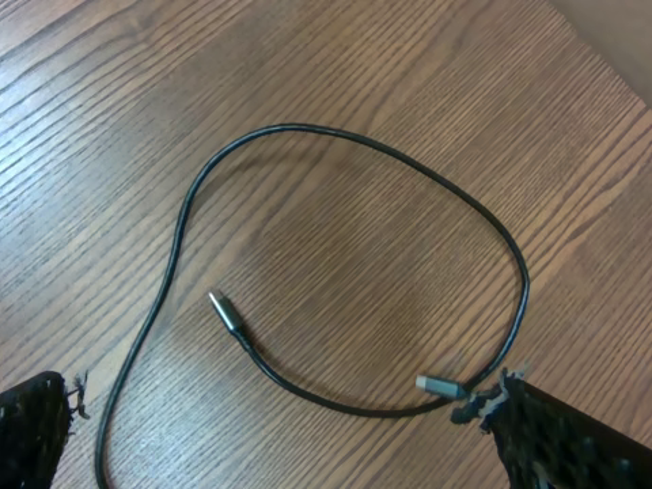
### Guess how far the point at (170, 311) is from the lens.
~27.1 cm

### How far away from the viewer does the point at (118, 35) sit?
~28.2 cm

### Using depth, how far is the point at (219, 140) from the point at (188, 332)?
~12.7 cm

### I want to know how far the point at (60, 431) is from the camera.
~9.0 cm

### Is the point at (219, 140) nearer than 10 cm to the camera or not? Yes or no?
no

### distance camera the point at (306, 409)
~28.4 cm

